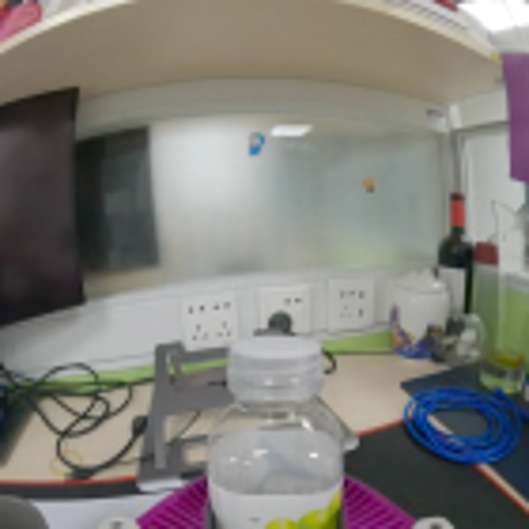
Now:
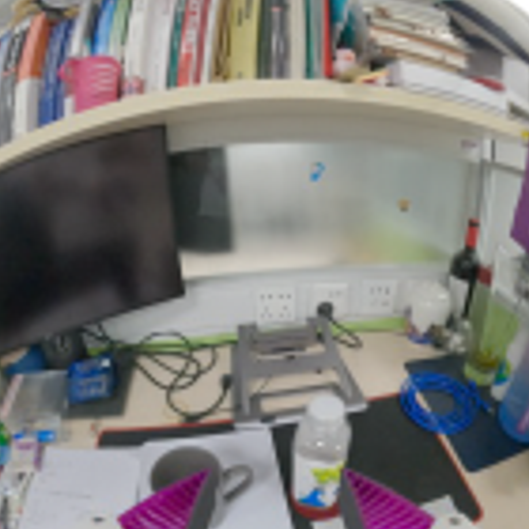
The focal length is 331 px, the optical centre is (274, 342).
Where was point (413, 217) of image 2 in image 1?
[381, 202]
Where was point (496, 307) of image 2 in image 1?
[509, 291]
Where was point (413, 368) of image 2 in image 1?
[414, 387]
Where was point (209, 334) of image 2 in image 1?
[127, 368]
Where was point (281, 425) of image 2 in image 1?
hidden
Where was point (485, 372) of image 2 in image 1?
[512, 375]
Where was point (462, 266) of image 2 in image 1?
[453, 252]
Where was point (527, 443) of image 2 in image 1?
out of view
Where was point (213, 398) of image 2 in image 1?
[118, 447]
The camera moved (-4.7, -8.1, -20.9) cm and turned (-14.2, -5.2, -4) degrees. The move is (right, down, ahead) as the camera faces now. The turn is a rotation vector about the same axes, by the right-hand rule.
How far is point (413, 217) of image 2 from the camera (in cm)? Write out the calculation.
In image 1: (381, 202)
Lens distortion: too large to triangulate
Depth by eye ≈ 63.6 cm
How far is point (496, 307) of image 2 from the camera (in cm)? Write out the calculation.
In image 1: (509, 291)
Lens distortion: too large to triangulate
Depth by eye ≈ 54.9 cm
